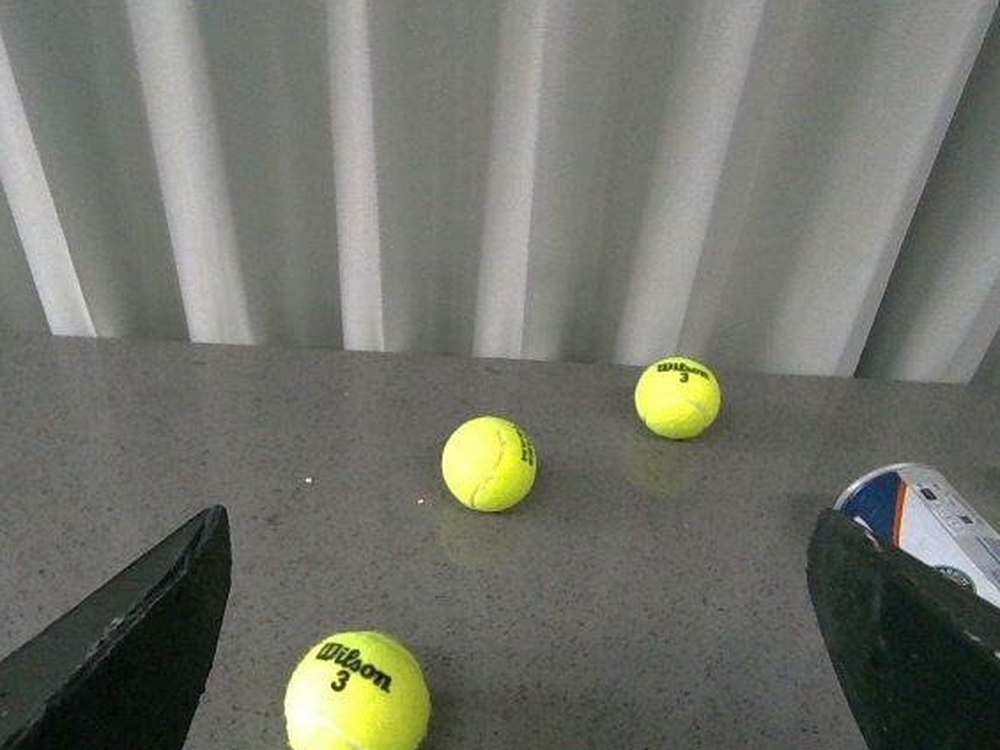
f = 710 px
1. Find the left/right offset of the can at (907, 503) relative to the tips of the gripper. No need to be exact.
Roughly 10 inches right for the can at (907, 503).
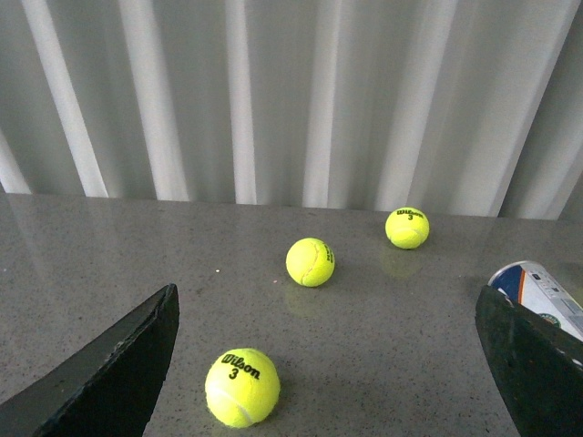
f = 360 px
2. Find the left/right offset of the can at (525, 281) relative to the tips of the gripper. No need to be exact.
Roughly 10 inches right for the can at (525, 281).
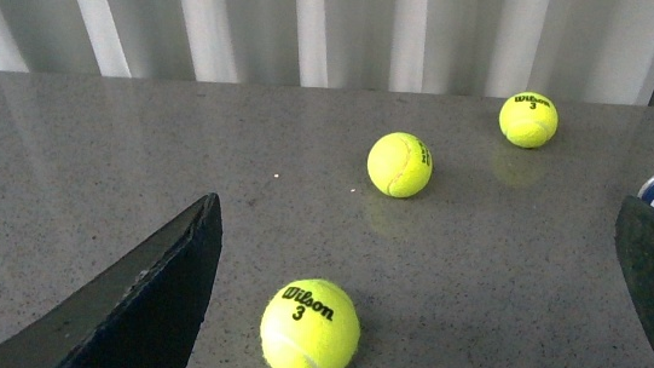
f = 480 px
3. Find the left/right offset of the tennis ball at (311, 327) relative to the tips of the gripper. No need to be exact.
Roughly 2 inches left for the tennis ball at (311, 327).
